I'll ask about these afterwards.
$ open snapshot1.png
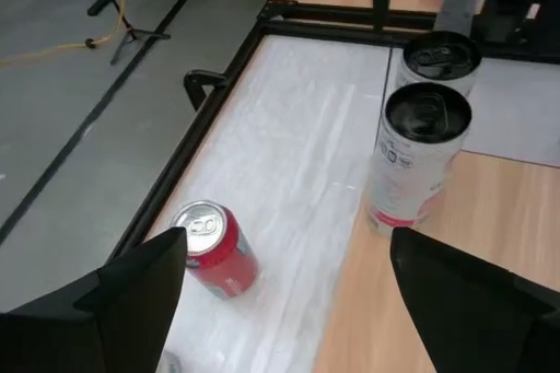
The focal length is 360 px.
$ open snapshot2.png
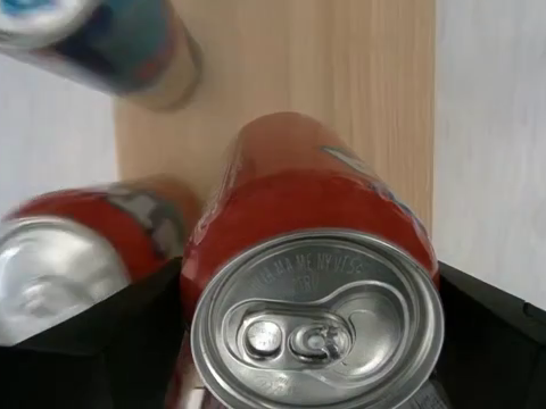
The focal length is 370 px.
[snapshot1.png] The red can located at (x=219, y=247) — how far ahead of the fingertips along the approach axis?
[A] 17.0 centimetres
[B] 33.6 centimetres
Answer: A
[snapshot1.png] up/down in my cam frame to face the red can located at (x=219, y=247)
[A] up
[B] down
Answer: B
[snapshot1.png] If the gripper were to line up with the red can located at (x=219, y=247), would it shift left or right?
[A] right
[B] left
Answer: B
